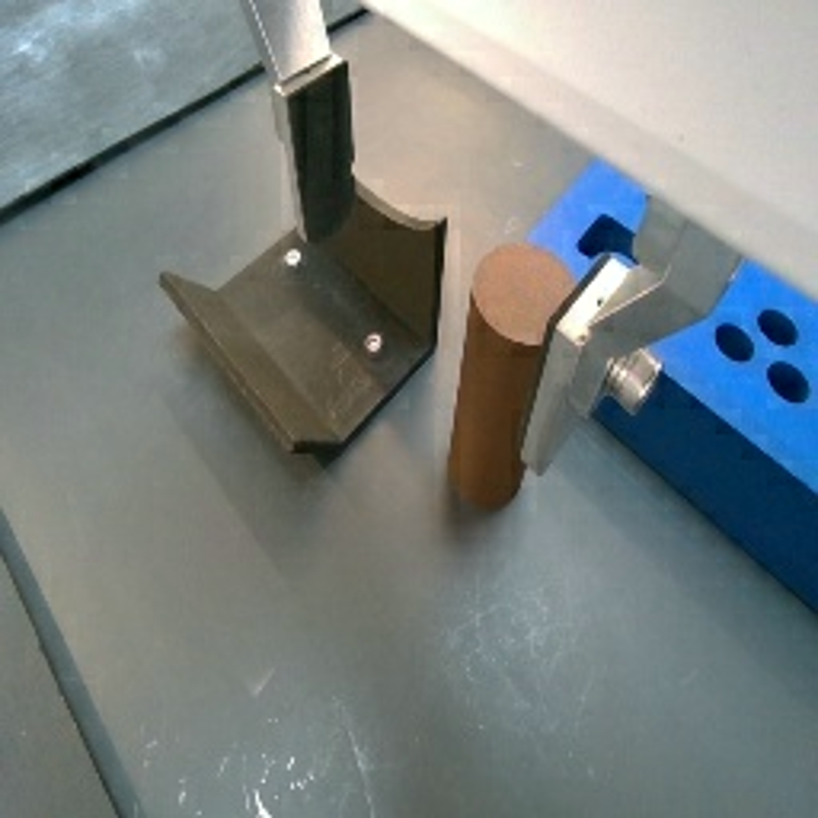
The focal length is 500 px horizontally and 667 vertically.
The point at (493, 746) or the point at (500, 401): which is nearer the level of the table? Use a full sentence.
Of the point at (493, 746) and the point at (500, 401), the point at (493, 746) is lower.
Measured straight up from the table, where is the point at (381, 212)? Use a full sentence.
Relative to the table, the height of the point at (381, 212) is 5.8cm.
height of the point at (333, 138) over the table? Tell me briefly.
The point at (333, 138) is 14.3cm above the table.
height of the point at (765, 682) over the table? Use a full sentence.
Measured up from the table, the point at (765, 682) is at 0.0cm.
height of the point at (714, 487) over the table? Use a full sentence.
Relative to the table, the height of the point at (714, 487) is 1.9cm.
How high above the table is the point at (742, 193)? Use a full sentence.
Measured up from the table, the point at (742, 193) is at 19.6cm.
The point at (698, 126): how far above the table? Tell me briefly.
The point at (698, 126) is 19.9cm above the table.
